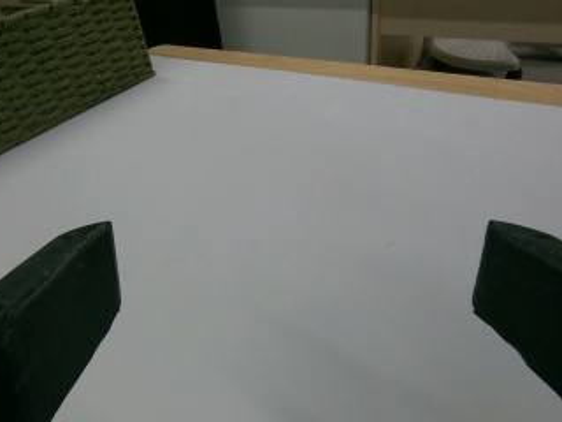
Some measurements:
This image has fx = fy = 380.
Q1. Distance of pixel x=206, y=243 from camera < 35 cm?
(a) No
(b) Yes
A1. b

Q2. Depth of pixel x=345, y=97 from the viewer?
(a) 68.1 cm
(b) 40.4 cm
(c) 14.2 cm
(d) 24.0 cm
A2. b

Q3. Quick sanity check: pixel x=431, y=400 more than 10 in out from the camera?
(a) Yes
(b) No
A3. b

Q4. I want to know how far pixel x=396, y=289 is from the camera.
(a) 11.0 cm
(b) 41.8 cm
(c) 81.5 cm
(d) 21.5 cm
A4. d

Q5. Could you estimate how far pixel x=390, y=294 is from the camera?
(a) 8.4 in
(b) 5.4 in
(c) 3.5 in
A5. a

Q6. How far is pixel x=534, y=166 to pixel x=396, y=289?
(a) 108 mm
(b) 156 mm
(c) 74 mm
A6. b

